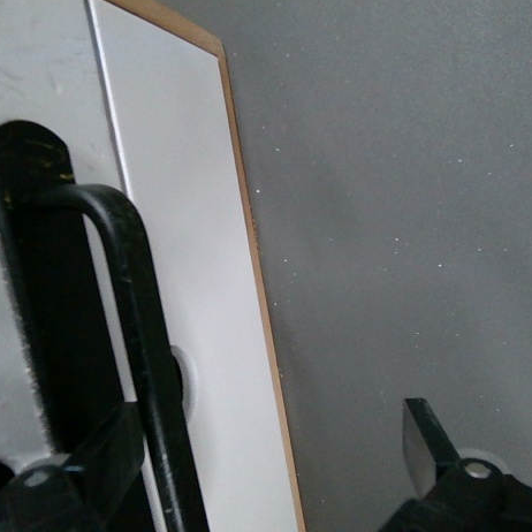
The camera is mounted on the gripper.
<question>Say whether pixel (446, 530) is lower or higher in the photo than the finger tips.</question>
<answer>Lower.</answer>
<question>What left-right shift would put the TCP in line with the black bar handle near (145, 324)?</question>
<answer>3.5 cm left.</answer>
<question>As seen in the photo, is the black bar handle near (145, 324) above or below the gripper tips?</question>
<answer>Above.</answer>
